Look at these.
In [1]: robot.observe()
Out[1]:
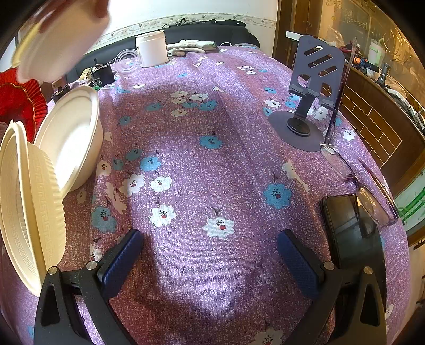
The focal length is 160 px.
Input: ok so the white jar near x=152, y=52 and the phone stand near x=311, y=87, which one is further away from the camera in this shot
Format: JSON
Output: {"value": "white jar"}
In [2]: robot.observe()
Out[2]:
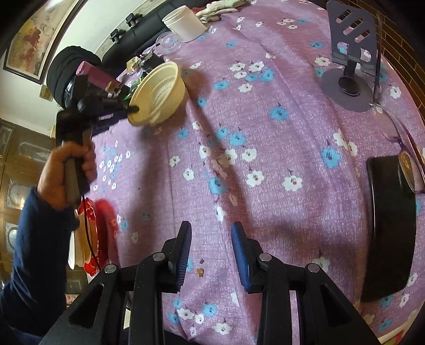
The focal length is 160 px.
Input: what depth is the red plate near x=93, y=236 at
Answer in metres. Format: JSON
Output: {"value_m": 0.290}
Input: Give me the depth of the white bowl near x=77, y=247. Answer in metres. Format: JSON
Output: {"value_m": 0.240}
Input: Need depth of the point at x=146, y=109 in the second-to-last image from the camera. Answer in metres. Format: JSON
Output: {"value_m": 0.209}
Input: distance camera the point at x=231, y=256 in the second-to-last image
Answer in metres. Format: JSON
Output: {"value_m": 0.103}
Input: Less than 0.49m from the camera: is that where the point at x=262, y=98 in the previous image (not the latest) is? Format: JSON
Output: {"value": true}
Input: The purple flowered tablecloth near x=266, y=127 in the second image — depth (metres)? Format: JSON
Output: {"value_m": 0.187}
